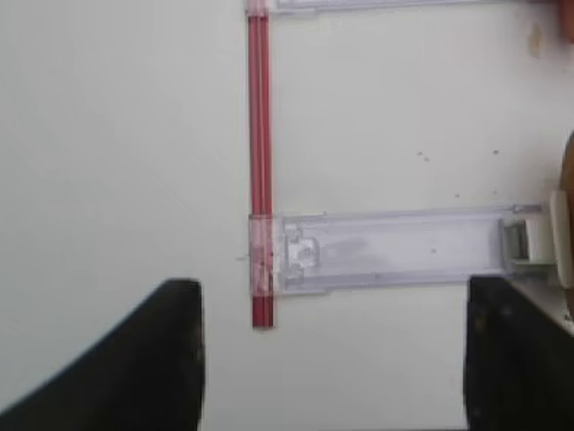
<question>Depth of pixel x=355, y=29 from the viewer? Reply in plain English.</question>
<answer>352 mm from the camera.</answer>
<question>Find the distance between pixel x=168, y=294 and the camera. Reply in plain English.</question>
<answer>Pixel x=168, y=294 sits about 112 mm away.</answer>
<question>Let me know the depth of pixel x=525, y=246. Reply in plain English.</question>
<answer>Around 298 mm.</answer>
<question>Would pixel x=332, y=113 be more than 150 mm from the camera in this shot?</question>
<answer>Yep.</answer>
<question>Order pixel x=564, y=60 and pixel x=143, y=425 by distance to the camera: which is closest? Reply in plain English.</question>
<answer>I'd say pixel x=143, y=425.</answer>
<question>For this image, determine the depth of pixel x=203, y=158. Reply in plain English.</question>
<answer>Estimated at 354 mm.</answer>
